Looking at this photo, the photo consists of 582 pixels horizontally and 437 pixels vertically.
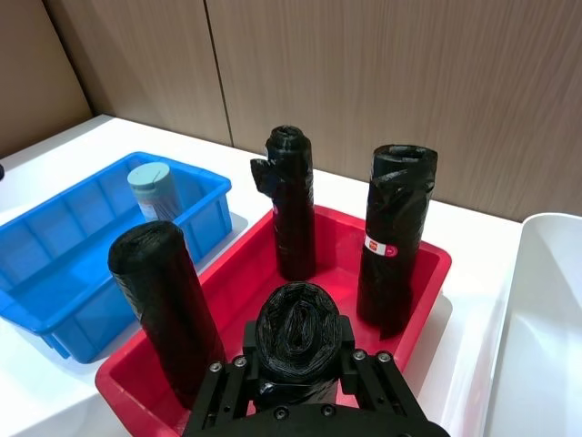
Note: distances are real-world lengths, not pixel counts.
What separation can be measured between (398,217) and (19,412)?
13.72 inches

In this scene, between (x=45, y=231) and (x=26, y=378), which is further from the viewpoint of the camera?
(x=45, y=231)

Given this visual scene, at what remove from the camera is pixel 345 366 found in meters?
0.138

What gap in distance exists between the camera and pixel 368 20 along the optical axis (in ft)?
1.299

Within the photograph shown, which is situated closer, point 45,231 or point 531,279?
point 531,279

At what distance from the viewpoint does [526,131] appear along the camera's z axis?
375mm

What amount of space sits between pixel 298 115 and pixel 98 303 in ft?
1.172

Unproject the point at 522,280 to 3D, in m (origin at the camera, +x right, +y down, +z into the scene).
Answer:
(0.197, 0.052, 0.301)

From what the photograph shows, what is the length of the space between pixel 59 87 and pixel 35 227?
459mm

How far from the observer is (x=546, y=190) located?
397 mm

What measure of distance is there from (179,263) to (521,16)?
0.365m

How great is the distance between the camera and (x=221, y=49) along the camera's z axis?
0.527m

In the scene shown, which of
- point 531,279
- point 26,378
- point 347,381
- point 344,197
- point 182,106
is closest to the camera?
point 347,381

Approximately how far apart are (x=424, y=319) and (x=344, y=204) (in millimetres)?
250

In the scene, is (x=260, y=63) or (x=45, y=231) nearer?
(x=45, y=231)

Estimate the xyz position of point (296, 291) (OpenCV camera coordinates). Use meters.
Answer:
(0.003, 0.031, 0.153)

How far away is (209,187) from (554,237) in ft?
1.135

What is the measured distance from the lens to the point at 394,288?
0.981 feet

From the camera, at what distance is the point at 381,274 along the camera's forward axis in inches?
11.57

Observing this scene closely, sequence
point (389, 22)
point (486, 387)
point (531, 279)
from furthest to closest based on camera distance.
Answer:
point (389, 22) → point (531, 279) → point (486, 387)

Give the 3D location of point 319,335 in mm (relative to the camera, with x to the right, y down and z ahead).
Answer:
(12, 46, 142)

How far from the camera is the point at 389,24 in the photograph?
38.6 cm

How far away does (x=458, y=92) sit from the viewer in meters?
0.388
